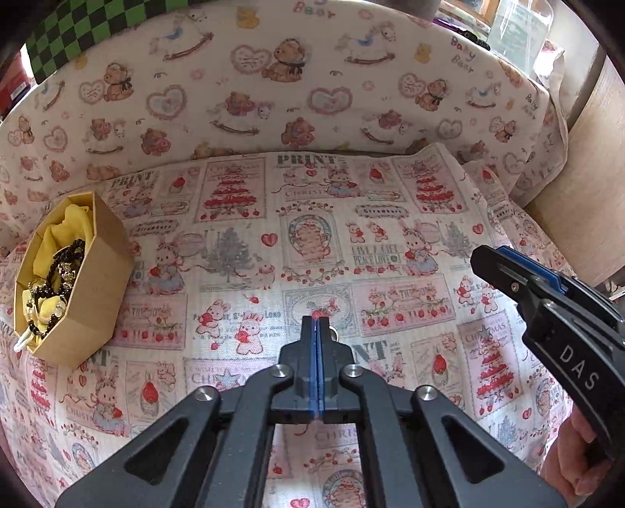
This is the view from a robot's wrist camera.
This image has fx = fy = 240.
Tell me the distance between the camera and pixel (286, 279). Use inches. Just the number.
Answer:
5.7
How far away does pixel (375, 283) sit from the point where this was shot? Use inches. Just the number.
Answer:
5.8
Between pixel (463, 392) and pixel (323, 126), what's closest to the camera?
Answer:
pixel (463, 392)
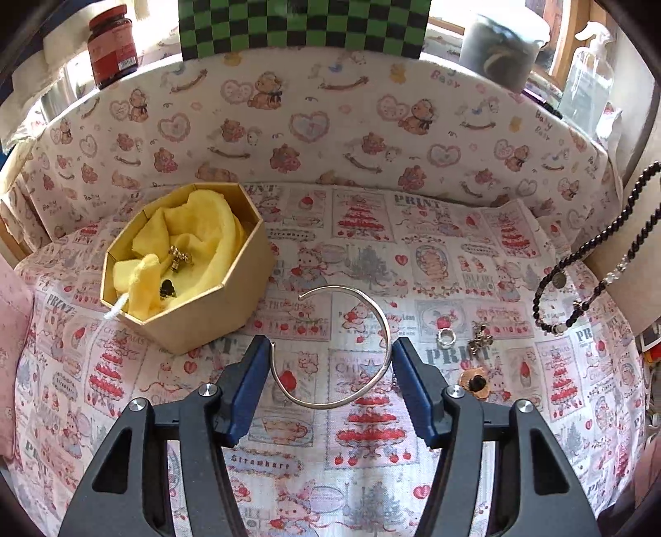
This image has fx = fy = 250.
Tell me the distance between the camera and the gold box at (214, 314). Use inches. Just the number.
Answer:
4.9
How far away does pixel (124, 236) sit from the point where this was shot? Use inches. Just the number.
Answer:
5.8
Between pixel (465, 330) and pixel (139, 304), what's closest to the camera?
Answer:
pixel (139, 304)
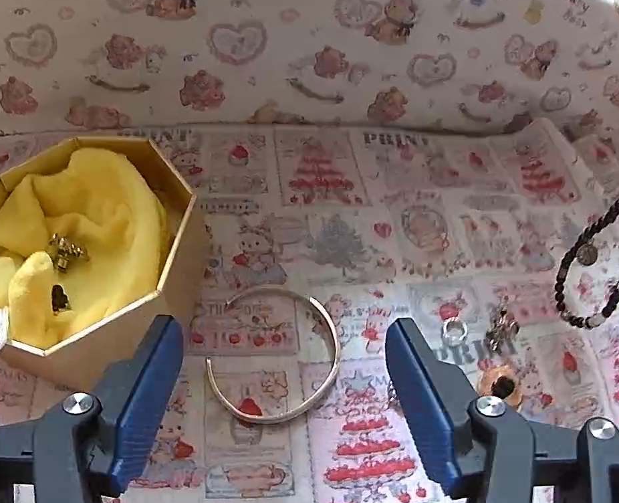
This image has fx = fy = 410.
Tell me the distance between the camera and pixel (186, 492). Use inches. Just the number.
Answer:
5.5
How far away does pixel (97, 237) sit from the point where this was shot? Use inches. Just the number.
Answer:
7.3
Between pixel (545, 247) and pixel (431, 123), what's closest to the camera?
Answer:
pixel (545, 247)
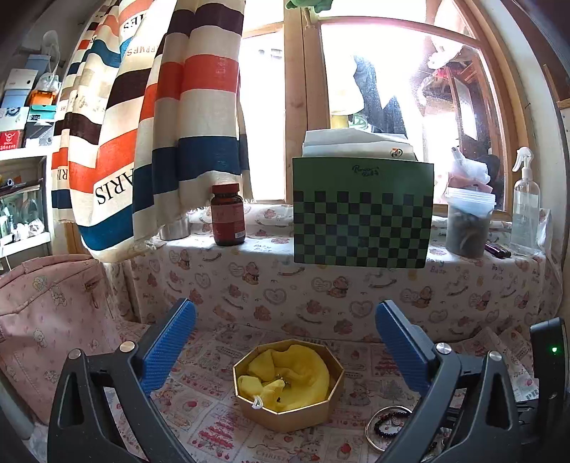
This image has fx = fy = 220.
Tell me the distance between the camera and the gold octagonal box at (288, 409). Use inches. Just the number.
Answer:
6.6
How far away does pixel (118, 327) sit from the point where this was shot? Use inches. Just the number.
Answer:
12.4
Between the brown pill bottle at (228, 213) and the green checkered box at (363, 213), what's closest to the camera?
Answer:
green checkered box
